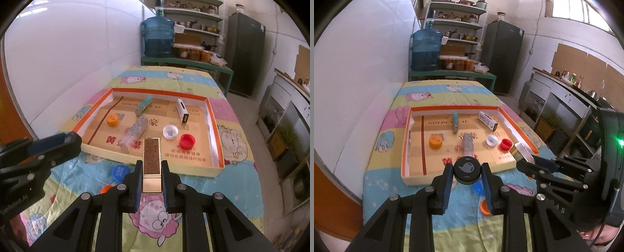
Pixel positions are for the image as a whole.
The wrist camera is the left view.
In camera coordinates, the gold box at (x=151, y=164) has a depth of four inches.
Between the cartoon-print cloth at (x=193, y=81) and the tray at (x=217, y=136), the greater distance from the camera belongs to the cartoon-print cloth.
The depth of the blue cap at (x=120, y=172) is seven inches.
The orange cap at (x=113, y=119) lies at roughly ten inches from the camera.
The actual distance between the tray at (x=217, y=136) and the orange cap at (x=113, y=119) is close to nine inches.
